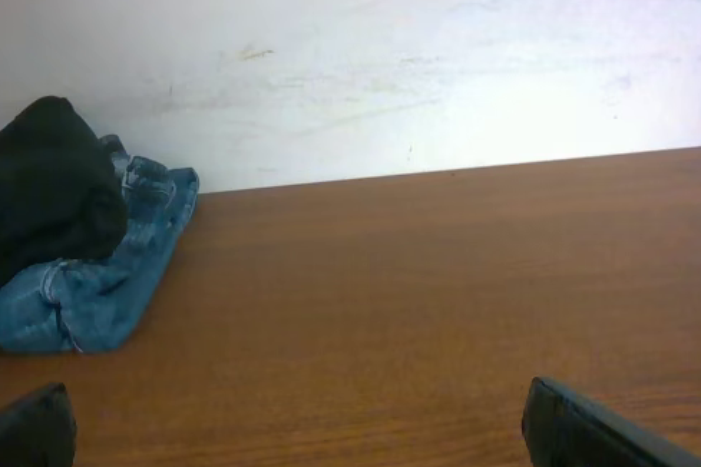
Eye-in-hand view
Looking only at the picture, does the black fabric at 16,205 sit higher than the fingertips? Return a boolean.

True.

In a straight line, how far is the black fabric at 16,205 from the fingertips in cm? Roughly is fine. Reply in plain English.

35 cm.

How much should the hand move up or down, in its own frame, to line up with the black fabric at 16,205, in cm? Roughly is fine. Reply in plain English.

You'd move 6 cm down.

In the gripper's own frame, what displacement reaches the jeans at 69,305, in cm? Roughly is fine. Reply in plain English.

Move 17 cm left, 12 cm down and 21 cm forward.

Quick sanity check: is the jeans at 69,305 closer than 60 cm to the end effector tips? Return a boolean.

true

